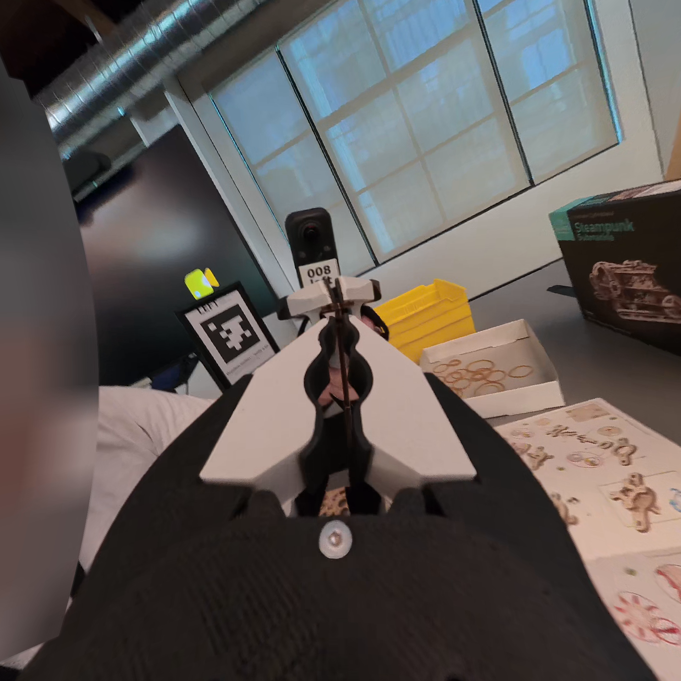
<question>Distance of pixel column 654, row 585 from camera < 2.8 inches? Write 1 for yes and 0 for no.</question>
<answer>0</answer>
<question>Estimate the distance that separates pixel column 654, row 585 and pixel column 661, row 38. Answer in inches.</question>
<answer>146.1 inches</answer>
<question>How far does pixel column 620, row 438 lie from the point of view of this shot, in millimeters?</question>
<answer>That's 240 millimeters.</answer>
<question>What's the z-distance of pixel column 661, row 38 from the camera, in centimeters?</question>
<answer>Around 207.9 centimeters.</answer>
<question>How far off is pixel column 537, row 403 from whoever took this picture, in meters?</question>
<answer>Close to 0.320 meters.</answer>
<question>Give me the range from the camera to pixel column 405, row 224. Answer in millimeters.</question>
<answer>I'd estimate 2812 millimeters.</answer>
